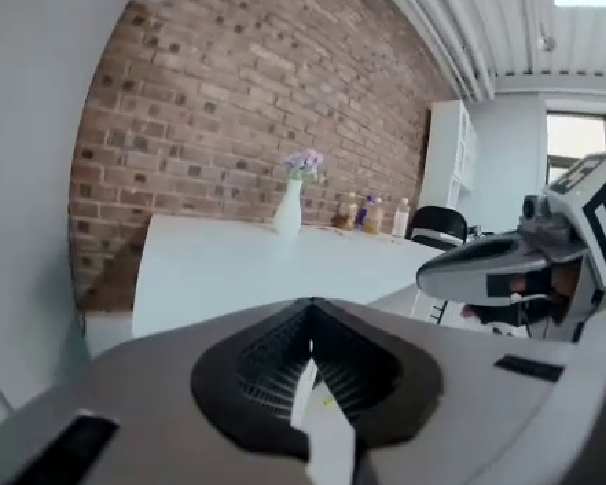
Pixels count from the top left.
Looking at this photo, what's the depth of the spot at x=330, y=260? In centimeters, please.
Answer:
59.6cm.
does the desk at pixel x=245, y=267 sit further than 100cm away from the lens
Yes or no?
Answer:
No.
Roughly how far is the desk at pixel x=245, y=267 from the spot at x=253, y=300 in the actual scene? In centimeters, please.
Answer:
12.5cm.
What's the spatial distance between the spot at x=231, y=250 and the spot at x=397, y=239? In centimeters, please.
Answer:
78.4cm.
Relative to the spot at x=279, y=109, how far back does the spot at x=397, y=239 sit? In centimeters, please.
Answer:
21.4cm.
Would you say the spot at x=253, y=300 or the spot at x=231, y=250 is farther from the camera?
Answer:
The spot at x=231, y=250.
How far off is the spot at x=495, y=179 from whoever took this picture? In centimeters, please.
Answer:
187.5cm.
